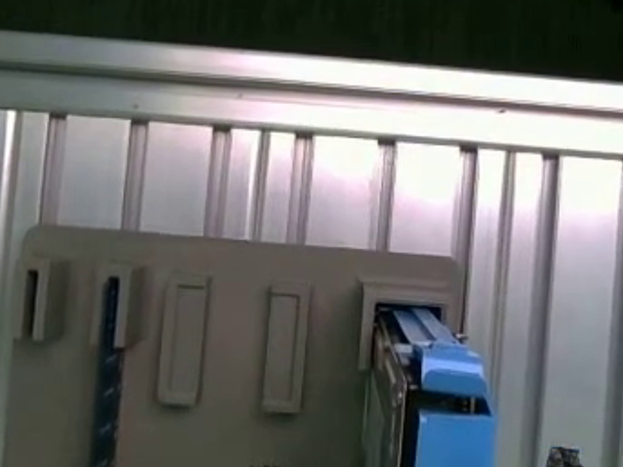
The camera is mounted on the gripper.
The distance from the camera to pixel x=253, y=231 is 0.345 m.
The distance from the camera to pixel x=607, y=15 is 1.119 m.
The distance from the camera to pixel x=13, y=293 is 0.324 m.
